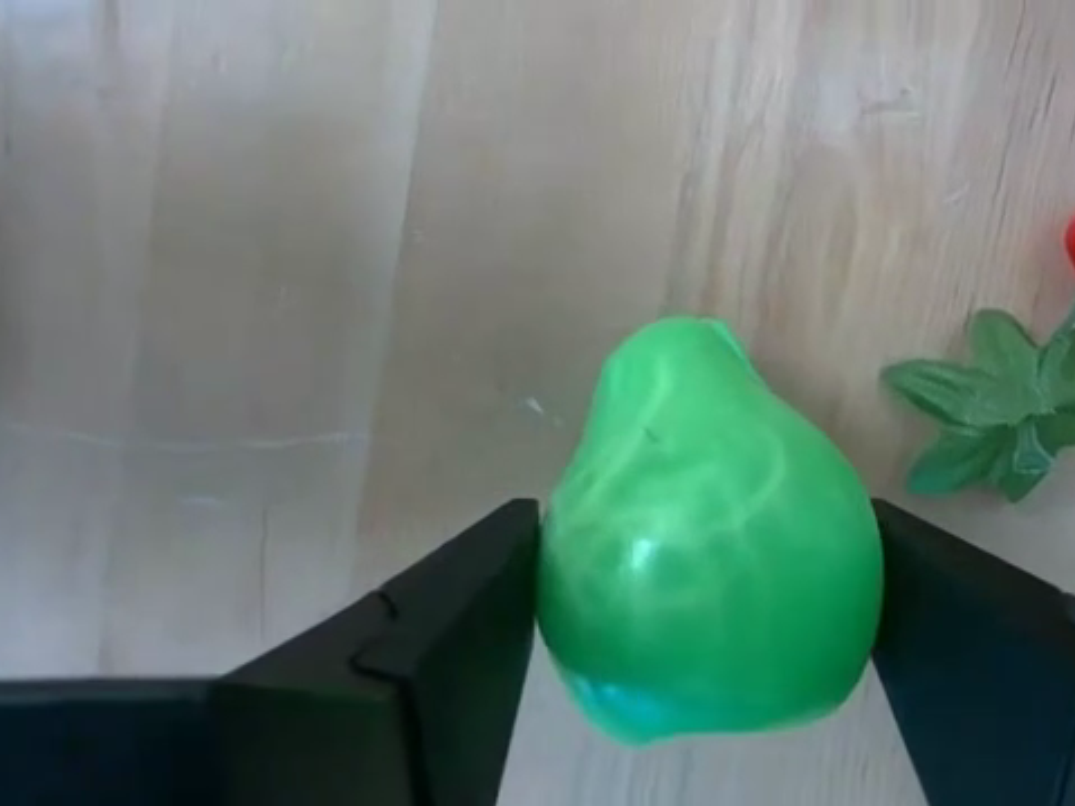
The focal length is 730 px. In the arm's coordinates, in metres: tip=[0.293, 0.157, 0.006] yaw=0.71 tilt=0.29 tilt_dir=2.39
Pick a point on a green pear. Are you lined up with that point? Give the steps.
Green pear: at (705, 557)
Going straight down, the gripper lands at: (710, 537)
Error right in the picture ≈ -0.002 m
Error up in the picture ≈ 0.003 m
Picture right, in the arm's axes = (cos(yaw), sin(yaw)) = (cos(0.71), sin(0.71)) = (0.758, 0.652)
Picture up, in the arm's axes = (-sin(yaw), cos(yaw)) = (-0.652, 0.758)
Move = error right × picture right + error up × picture up = -0.002 × (0.758, 0.652) + 0.003 × (-0.652, 0.758) = (-0.003, 0.001) m
New position = tip + move = (0.293, 0.157) + (-0.003, 0.001) = (0.290, 0.158) m
Length of the move = √((-0.003)² + 0.001²) = 0.003 m
Lined up (within 0.02 m)? 0.003 < 0.02, so yes
